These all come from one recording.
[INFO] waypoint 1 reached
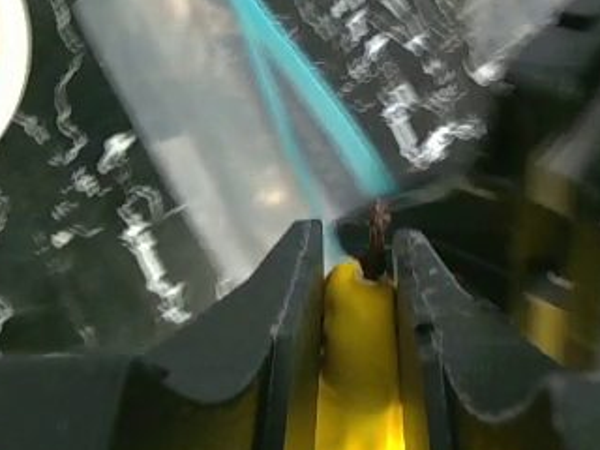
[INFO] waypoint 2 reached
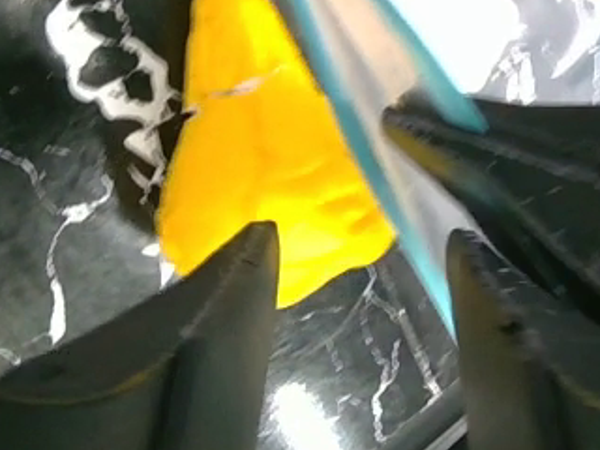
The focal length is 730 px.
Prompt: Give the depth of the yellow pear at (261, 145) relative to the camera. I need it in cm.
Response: About 18.1 centimeters.

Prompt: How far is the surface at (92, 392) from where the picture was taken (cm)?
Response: About 6.9 centimeters.

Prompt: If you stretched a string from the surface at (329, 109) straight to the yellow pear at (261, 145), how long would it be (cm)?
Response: About 2.0 centimeters.

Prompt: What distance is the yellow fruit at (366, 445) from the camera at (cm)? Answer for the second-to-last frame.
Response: About 12.9 centimeters.

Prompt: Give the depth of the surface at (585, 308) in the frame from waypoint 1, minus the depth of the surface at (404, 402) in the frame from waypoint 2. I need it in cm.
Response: -15.2 centimeters.

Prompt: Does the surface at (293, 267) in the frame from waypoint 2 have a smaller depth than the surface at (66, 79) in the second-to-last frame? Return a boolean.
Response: True

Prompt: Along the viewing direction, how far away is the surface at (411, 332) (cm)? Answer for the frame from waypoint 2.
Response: About 29.0 centimeters.

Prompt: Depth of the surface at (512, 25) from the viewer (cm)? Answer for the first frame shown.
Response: About 51.1 centimeters.

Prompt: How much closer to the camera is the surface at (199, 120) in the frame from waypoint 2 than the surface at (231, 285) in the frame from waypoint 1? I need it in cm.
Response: 21.6 centimeters.

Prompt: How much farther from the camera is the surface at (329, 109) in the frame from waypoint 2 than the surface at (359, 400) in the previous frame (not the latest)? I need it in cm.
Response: 5.9 centimeters.

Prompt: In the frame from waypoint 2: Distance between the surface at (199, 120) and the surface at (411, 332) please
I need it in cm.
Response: About 13.9 centimeters.

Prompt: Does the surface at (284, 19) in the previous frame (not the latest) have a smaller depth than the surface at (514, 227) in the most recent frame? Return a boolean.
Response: False

